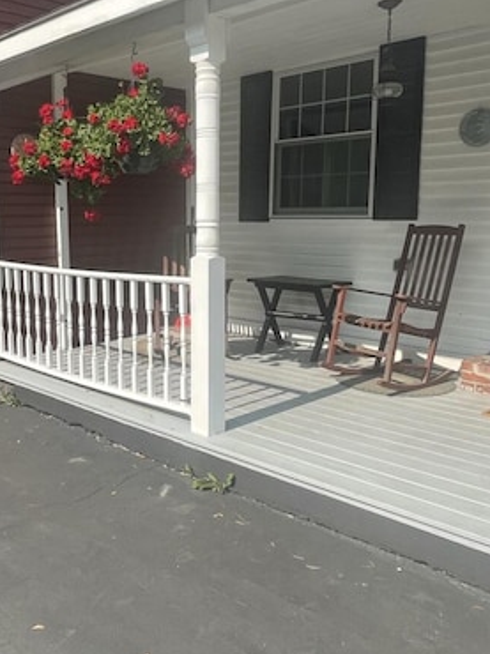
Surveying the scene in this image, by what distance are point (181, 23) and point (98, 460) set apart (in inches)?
100

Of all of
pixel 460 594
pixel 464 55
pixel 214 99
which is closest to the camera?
pixel 460 594

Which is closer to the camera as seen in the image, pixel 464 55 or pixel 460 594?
pixel 460 594

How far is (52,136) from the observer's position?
4499mm

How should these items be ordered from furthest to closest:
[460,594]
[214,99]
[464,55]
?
1. [464,55]
2. [214,99]
3. [460,594]

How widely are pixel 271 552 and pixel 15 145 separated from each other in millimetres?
3490

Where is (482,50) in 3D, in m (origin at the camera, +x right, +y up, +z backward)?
(1.59, 1.90, -4.74)

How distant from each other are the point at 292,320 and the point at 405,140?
1.77m

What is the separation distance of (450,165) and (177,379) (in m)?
2.48

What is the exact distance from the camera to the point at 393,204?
516cm

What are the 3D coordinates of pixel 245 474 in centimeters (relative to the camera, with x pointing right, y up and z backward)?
(-2, -74, -345)

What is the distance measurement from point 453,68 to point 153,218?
2.88 m

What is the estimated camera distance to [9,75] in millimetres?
4578

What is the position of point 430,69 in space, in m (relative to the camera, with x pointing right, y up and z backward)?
(1.31, 1.86, -4.96)

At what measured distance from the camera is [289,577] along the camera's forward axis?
275cm

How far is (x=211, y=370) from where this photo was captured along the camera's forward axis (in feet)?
11.9

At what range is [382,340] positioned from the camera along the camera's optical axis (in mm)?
5134

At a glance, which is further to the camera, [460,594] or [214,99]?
[214,99]

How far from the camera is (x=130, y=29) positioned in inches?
147

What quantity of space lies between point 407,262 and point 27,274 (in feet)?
9.20

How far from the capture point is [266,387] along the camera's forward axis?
4.62 metres

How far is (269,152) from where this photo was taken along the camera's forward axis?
5833 mm
